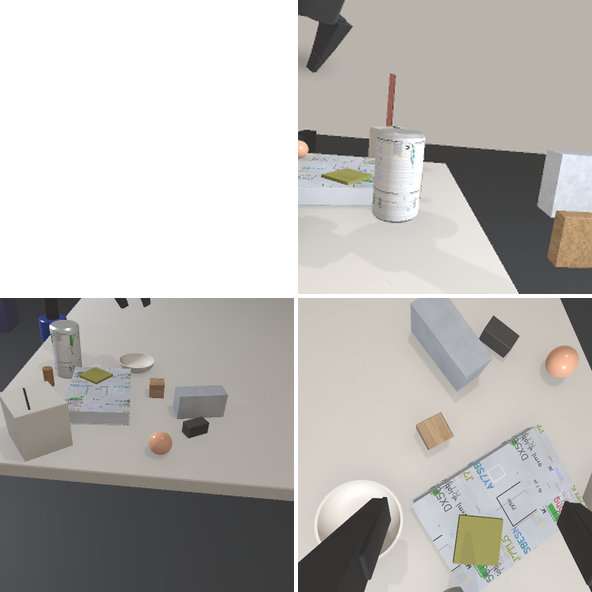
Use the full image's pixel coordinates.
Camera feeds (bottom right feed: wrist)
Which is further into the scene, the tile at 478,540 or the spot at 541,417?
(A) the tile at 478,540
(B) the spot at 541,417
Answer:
B
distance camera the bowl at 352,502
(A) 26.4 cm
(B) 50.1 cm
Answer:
A
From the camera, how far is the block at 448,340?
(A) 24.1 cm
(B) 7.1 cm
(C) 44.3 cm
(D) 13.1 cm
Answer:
A
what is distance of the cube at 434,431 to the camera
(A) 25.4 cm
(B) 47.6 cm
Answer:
A
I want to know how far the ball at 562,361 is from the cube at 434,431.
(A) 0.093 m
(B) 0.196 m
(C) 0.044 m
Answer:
B
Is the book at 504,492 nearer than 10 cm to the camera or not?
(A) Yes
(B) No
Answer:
B
